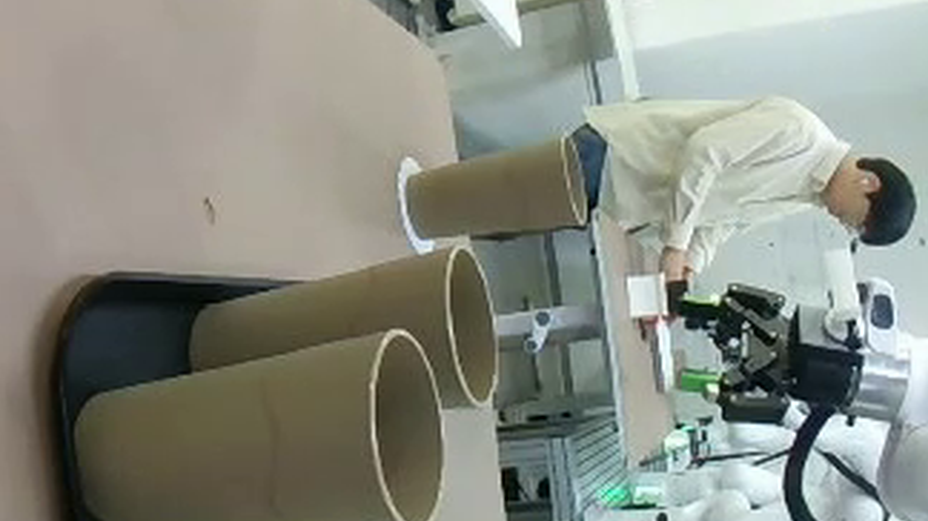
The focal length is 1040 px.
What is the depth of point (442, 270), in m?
0.512
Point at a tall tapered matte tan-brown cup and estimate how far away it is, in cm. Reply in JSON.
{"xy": [319, 439], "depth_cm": 41.0}
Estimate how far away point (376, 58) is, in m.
0.935
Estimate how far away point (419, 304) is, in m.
0.512
